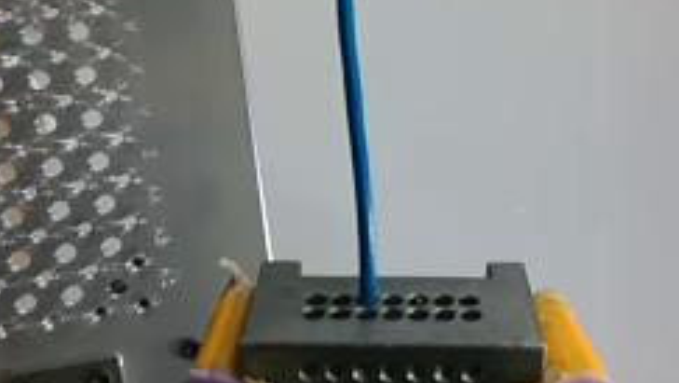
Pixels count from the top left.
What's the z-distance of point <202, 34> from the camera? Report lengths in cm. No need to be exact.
41 cm from the camera.
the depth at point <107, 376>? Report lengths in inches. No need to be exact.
I'd say 16 in.
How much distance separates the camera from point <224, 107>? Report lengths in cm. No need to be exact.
The depth is 41 cm.
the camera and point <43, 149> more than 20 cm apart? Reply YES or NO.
YES
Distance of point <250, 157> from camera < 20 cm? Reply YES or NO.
NO
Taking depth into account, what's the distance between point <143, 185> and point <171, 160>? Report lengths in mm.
About 18 mm apart.
